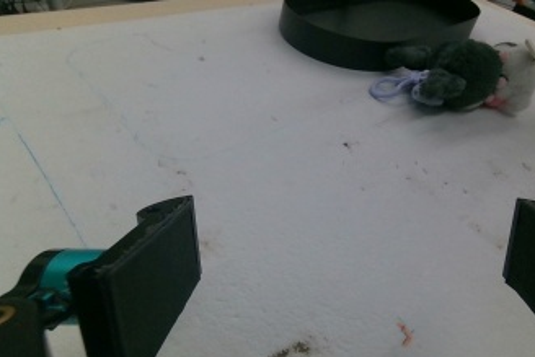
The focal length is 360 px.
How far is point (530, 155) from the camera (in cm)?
29.7
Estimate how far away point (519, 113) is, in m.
0.349
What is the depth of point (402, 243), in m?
0.205
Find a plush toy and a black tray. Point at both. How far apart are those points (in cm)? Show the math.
Plush toy: at (521, 57), depth ≈ 29.9 cm
Black tray: at (351, 43), depth ≈ 32.4 cm
Difference in the image plane ≈ 14.4 cm
Depth difference = 32.4 − 29.9 = 2.5 cm
Distance = √(difference in the image plane² + depth difference²) = √(14.4² + 2.5²) = 14.6 cm
